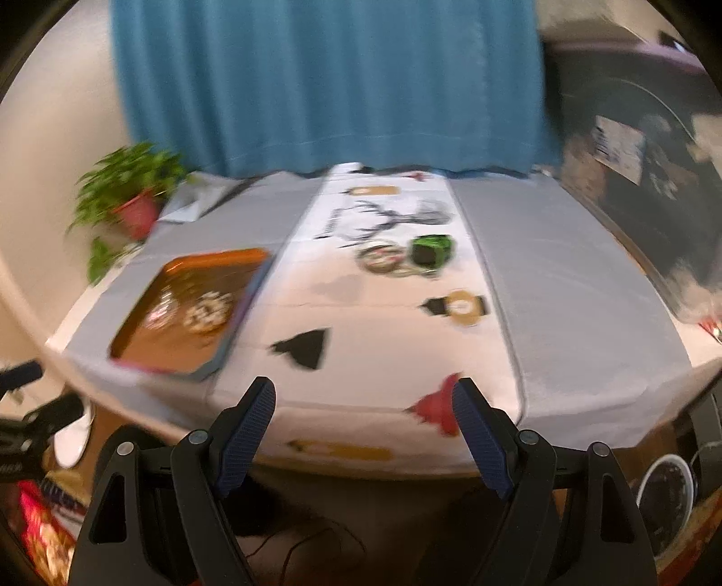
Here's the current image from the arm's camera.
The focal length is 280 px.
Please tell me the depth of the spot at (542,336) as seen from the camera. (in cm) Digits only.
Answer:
26.5
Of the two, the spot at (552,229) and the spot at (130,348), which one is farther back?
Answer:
spot at (552,229)
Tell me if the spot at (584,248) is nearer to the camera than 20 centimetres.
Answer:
no
